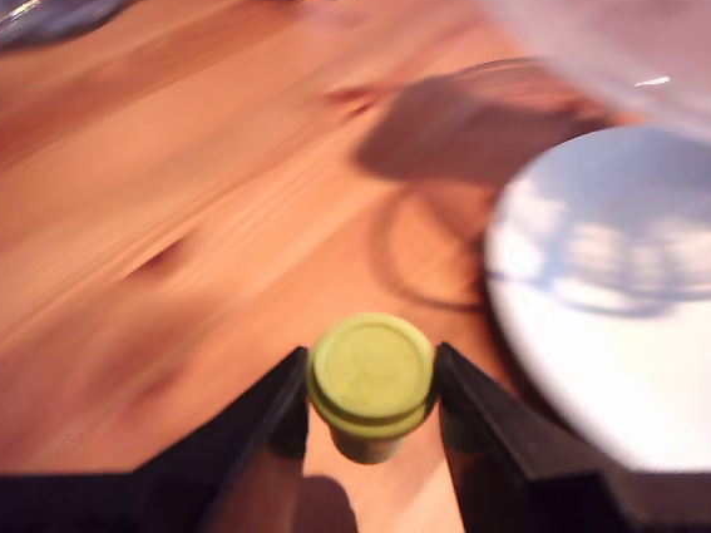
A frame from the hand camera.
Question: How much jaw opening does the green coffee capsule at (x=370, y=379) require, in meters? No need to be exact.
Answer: 0.03 m

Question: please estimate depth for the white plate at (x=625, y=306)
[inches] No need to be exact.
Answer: 9 in

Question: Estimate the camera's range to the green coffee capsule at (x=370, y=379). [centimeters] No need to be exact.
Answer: 12 cm

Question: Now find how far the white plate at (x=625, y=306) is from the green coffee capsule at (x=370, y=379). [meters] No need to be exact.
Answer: 0.15 m

